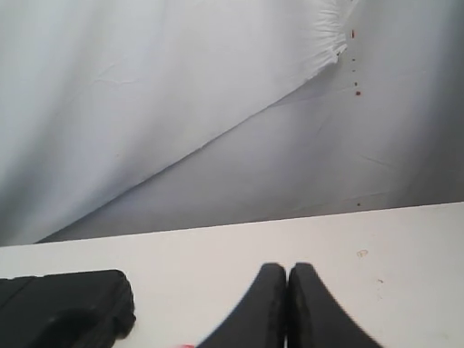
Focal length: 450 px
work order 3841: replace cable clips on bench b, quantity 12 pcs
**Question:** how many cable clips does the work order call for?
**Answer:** it calls for 12 pcs.

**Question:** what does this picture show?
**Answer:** a plain white surface with dark objects along the bottom edge and a pale, creased sheet hanging behind it.

**Question:** Relative to where the hand is now, is the point located at (55, 330) left or right? Format: JSON
**Answer:** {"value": "left"}

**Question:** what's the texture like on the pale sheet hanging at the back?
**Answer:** wrinkled, with soft folds

**Question:** Up or down, in the image from the gripper's camera, to point the fingers at the point located at (55, 330)? Format: JSON
**Answer:** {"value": "down"}

**Question:** What is the forward (approach-axis) distance from the jaw tips to the point located at (55, 330)? Measure in centimeters. Format: JSON
**Answer:** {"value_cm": 27.2}

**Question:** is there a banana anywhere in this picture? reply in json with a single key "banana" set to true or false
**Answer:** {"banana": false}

